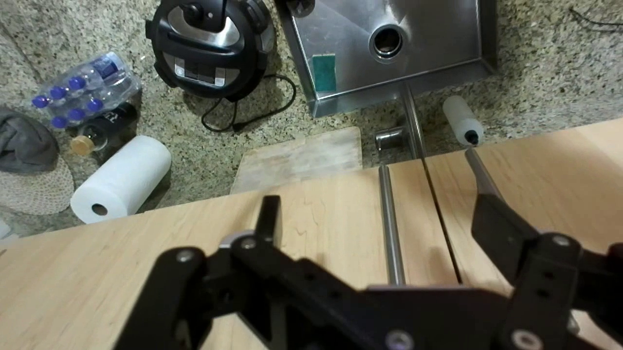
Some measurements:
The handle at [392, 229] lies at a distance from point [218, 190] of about 953 millimeters.
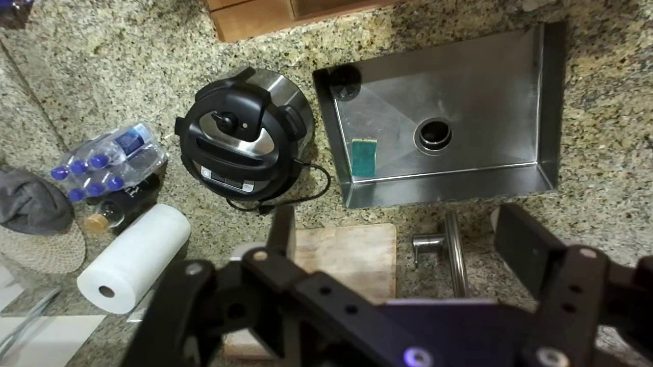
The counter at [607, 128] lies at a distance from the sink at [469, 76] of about 318 millimeters.
